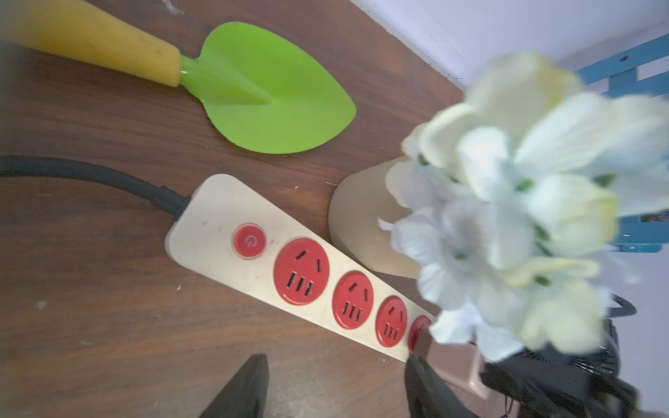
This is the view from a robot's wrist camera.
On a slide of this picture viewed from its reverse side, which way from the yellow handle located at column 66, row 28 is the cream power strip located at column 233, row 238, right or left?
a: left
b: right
a: left
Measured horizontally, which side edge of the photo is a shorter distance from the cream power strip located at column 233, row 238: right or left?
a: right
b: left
b: left
